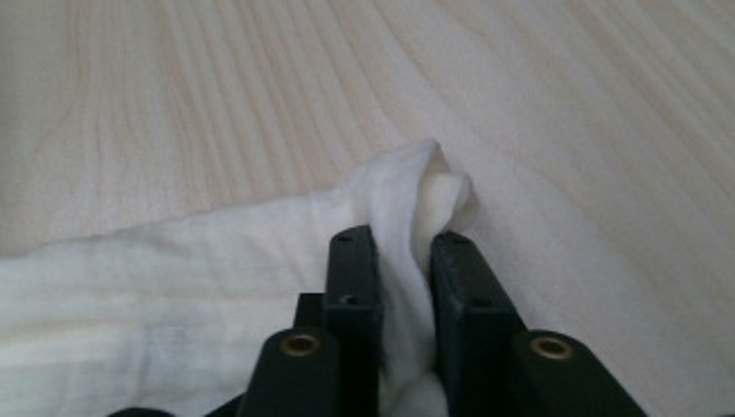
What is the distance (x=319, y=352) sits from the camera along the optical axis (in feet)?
0.209

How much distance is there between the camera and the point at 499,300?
0.237ft

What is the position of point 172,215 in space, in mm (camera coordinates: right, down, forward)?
(-53, 2, 130)

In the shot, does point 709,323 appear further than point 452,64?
No

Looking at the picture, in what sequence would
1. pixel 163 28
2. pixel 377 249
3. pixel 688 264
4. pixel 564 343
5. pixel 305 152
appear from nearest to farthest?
1. pixel 564 343
2. pixel 377 249
3. pixel 688 264
4. pixel 305 152
5. pixel 163 28

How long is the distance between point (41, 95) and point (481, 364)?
0.509 feet

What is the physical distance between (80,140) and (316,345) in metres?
0.117

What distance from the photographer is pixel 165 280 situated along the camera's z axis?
3.79 inches

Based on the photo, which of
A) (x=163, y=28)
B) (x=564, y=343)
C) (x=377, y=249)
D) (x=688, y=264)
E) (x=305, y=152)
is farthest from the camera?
(x=163, y=28)

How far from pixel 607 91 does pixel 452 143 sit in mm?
44

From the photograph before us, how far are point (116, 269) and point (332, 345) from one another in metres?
0.057

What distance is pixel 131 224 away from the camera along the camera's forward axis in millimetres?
129

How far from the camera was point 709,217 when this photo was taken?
4.65 inches

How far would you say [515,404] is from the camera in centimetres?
6.7

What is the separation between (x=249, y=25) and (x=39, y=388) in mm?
117

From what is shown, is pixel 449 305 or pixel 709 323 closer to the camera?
pixel 449 305

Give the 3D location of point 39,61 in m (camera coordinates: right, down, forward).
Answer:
(-0.108, -0.048, 0.158)

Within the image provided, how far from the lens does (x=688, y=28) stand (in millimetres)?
142

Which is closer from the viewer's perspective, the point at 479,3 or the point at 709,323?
the point at 709,323

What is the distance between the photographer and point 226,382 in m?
0.087

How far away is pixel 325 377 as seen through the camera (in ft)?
0.194

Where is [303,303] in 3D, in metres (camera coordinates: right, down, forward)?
(-0.011, 0.016, 0.082)

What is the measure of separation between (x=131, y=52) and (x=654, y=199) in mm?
157
